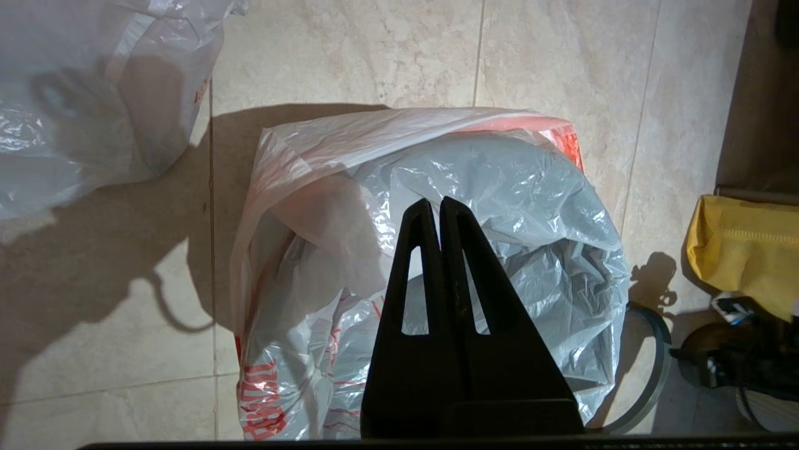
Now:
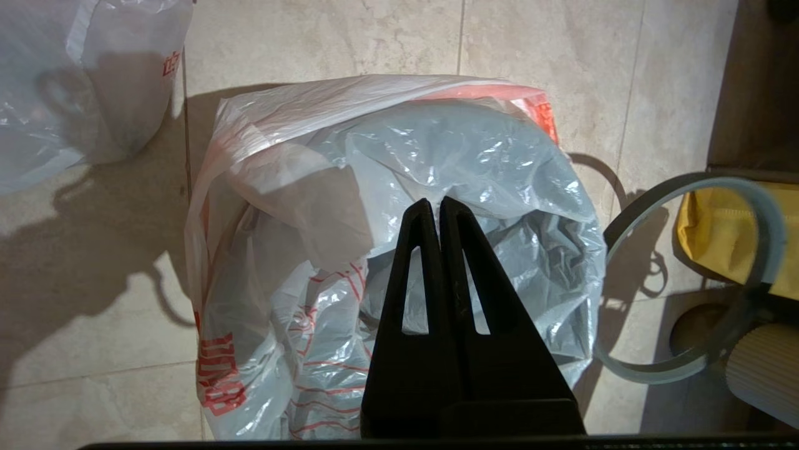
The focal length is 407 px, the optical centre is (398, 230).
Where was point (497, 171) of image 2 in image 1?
[529, 202]
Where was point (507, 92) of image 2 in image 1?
[536, 123]
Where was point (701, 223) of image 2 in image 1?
[710, 243]
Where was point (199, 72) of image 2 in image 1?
[225, 93]
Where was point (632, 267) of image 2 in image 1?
[645, 290]
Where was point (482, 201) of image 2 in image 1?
[514, 231]
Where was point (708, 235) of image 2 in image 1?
[718, 256]
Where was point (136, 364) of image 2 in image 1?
[153, 378]
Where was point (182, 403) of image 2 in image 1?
[197, 418]
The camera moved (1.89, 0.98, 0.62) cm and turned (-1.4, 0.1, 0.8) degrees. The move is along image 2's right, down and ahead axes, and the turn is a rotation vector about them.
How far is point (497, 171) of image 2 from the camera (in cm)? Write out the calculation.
Match in image 1: (529, 202)
Lens distortion: small
With the camera's turn undone = (529, 202) rotated by (1.4, -0.1, -0.8) degrees = (528, 190)
Disparity in x = 528 - 497 = 31 px
Pixels from centre = 528 - 398 = 130 px
Depth = (focal length * move right - pixels from centre * move ahead) / disparity = (407 * 1.89 - 130 * 0.62) / 31 = (769.23 - 80.6) / 31 = 688.63 / 31 = 22.2 cm
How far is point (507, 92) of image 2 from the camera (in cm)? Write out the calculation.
Match in image 1: (536, 123)
Lens distortion: small
With the camera's turn undone = (536, 123) rotated by (1.4, -0.1, -0.8) degrees = (535, 110)
Disparity in x = 535 - 507 = 28 px
Pixels from centre = 535 - 398 = 137 px
Depth = (focal length * move right - pixels from centre * move ahead) / disparity = (407 * 1.89 - 137 * 0.62) / 28 = (769.23 - 84.94) / 28 = 684.29 / 28 = 24.4 cm
